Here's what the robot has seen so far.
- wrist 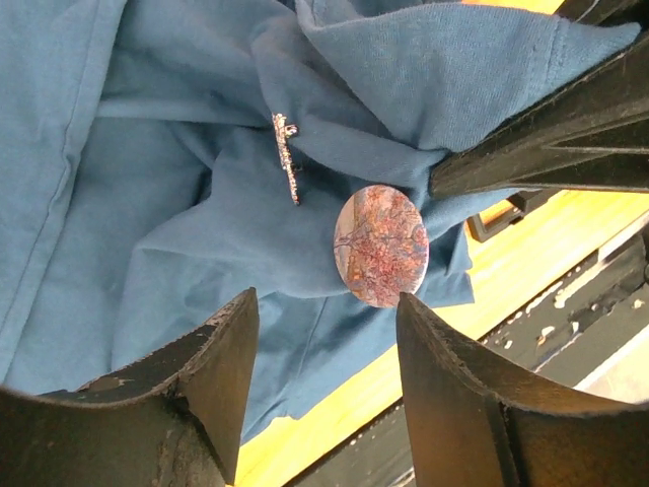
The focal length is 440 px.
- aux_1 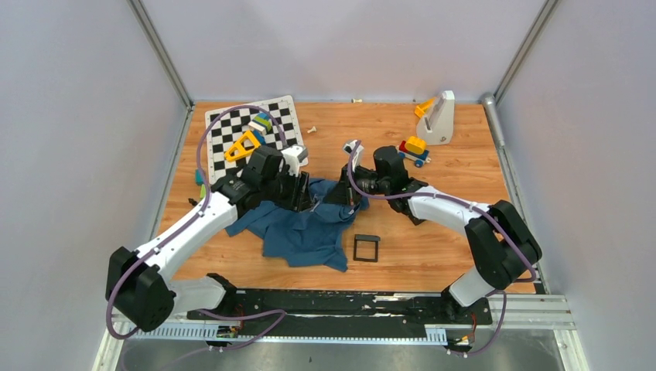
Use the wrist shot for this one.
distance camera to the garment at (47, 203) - 223 millimeters.
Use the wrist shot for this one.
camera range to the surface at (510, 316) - 375 millimeters.
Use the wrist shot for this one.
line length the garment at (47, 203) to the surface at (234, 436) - 176 millimeters.
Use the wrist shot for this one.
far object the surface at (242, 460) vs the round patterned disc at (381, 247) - The surface at (242, 460).
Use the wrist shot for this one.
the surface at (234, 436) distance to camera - 112 millimeters.
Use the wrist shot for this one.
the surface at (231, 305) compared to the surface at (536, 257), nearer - The surface at (231, 305).
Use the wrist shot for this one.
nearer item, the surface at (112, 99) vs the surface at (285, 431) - The surface at (112, 99).
